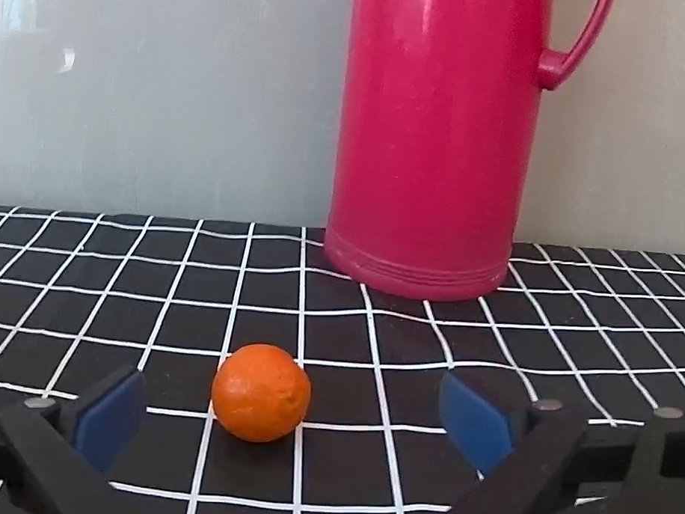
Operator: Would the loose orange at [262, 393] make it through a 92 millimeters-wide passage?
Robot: yes
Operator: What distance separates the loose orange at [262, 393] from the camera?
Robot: about 8.1 inches
